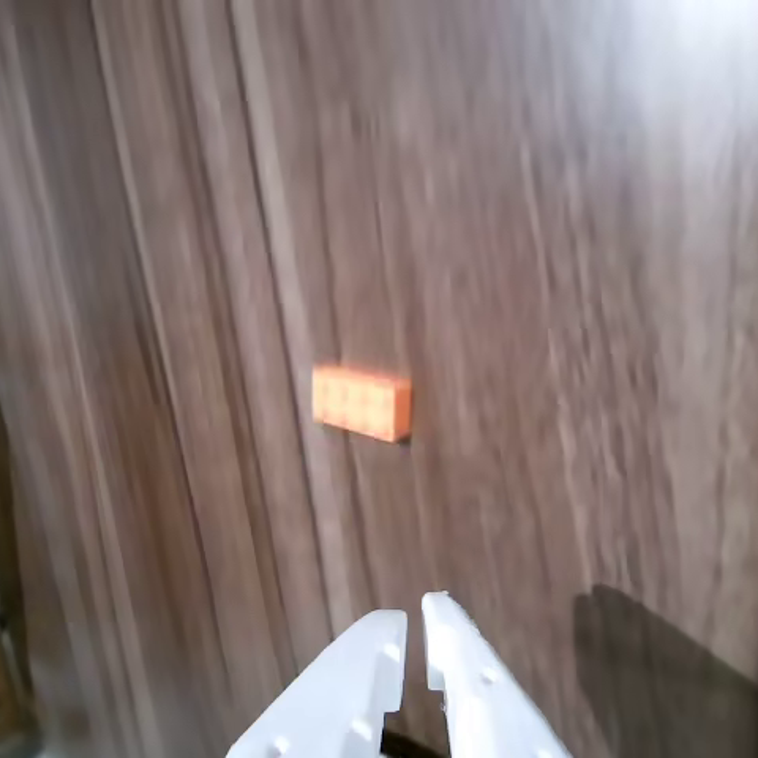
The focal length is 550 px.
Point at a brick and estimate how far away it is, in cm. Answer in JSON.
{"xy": [362, 400], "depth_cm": 16.5}
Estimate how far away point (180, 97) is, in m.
0.201
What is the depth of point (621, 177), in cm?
11.5
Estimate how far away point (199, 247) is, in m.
0.209
